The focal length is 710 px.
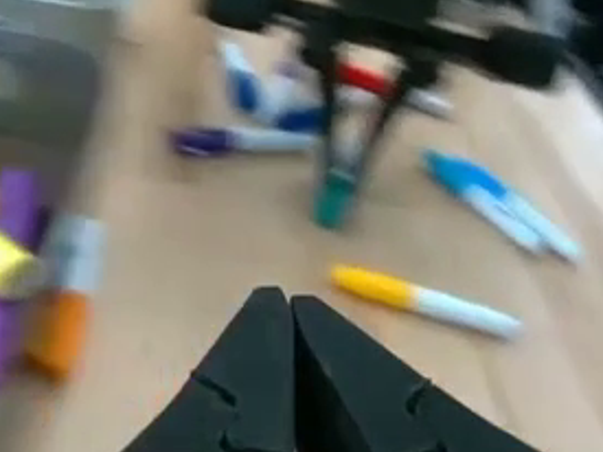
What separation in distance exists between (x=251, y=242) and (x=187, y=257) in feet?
0.09

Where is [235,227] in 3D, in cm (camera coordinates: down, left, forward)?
(0.0, 2.8, 29.4)

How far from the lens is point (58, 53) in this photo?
12.68 inches

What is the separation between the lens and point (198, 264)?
27.5cm

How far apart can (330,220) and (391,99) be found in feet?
0.20

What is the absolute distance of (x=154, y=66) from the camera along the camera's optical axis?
0.37m

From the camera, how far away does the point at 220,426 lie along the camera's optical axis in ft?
0.22

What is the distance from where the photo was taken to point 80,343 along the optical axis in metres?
0.24

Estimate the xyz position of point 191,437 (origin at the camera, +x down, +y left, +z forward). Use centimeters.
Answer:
(1.9, 1.0, 6.3)

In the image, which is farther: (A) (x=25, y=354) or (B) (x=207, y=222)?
(B) (x=207, y=222)

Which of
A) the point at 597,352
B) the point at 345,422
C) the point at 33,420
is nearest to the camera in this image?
the point at 345,422

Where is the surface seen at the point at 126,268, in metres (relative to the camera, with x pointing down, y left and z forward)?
(0.016, 0.067, 0.266)

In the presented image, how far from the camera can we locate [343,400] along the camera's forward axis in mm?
75

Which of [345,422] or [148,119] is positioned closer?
[345,422]

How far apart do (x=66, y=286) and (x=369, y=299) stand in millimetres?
116

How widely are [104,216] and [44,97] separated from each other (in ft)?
0.28

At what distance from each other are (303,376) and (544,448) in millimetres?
190

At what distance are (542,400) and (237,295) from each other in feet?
0.38

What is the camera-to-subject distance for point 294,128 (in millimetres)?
355

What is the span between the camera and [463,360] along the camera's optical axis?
0.882ft

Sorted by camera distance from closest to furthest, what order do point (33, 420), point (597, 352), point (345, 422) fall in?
point (345, 422) < point (33, 420) < point (597, 352)

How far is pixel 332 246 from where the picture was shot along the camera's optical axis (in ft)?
0.98
